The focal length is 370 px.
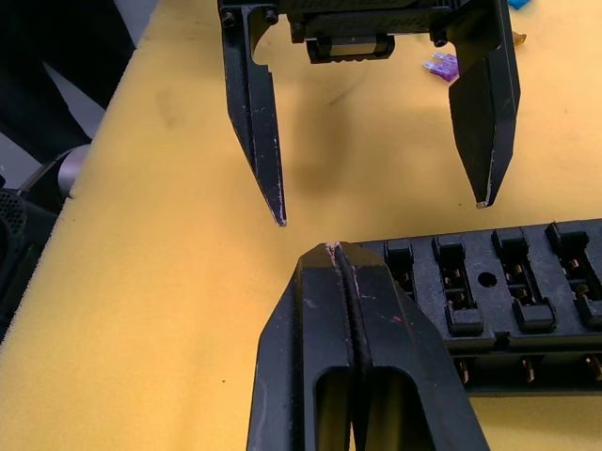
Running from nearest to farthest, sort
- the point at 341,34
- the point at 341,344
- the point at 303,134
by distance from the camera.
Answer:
the point at 341,344
the point at 341,34
the point at 303,134

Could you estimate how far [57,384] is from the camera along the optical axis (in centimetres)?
13.4

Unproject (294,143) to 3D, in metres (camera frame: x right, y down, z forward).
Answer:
(-0.003, -0.041, 0.185)

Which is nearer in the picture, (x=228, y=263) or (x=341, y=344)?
(x=341, y=344)

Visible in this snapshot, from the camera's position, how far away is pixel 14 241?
263mm

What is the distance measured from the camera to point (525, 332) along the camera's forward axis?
0.102 meters

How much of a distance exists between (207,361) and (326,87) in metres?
0.152

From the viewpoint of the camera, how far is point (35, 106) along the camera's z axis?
807mm

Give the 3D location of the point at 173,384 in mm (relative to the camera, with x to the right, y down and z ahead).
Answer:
(-45, 57, 131)

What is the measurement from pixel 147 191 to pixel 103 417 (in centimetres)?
9.7

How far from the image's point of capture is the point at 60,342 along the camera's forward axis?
142 millimetres

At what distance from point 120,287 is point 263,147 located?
0.275 ft

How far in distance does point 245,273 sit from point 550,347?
0.343 feet

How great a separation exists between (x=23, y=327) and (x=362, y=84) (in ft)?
0.645

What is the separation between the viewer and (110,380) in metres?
0.133

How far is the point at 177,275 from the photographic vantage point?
15.2 centimetres

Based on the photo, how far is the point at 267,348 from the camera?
0.208ft

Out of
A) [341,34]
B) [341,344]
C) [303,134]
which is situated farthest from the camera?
[303,134]

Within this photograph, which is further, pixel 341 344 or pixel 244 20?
pixel 244 20

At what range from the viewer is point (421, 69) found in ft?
0.682

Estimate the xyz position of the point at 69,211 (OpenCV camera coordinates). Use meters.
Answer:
(-0.110, -0.006, 0.174)

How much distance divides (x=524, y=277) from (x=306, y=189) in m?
0.093

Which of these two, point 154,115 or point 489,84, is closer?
point 489,84
